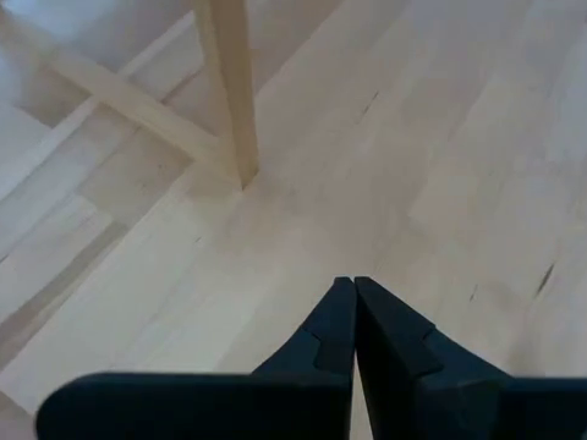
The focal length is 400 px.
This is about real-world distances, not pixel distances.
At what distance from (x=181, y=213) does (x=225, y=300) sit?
0.06m

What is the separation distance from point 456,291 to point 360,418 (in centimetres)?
9.6

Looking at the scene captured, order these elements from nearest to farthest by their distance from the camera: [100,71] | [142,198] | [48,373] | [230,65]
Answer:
1. [230,65]
2. [48,373]
3. [142,198]
4. [100,71]

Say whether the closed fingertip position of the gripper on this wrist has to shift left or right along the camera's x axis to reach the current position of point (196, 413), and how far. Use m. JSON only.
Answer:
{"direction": "left", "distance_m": 0.025}

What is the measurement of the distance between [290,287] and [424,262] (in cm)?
8.7

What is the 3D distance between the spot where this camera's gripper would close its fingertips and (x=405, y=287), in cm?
14.5

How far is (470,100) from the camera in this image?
0.30m

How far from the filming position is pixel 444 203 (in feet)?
0.87

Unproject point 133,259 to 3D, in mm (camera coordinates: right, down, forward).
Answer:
(-96, 24, 245)

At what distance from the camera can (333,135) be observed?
283mm

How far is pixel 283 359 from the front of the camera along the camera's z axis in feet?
0.20

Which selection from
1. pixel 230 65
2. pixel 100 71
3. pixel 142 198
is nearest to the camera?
pixel 230 65

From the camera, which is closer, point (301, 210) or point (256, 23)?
point (301, 210)

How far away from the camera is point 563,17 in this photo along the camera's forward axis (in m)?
0.34

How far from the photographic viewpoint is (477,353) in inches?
8.94

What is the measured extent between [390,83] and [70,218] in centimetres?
24.4

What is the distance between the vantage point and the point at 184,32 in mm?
316

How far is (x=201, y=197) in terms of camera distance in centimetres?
26.2

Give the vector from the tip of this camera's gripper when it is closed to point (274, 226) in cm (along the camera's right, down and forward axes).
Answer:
(-2.8, -1.6, 14.7)

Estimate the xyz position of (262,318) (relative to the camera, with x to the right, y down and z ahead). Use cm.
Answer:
(-1.8, 5.8, 23.3)

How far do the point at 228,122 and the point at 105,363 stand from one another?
14.8cm

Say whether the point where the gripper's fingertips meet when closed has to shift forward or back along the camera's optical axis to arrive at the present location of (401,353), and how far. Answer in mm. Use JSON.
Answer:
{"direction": "back", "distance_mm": 45}

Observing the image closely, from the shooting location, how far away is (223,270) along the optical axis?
0.799 feet

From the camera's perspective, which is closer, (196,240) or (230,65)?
(230,65)

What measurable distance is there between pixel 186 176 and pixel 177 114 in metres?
0.05

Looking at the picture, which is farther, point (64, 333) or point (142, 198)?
point (142, 198)

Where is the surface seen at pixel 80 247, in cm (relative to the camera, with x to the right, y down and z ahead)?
(-13.0, 1.7, 24.7)
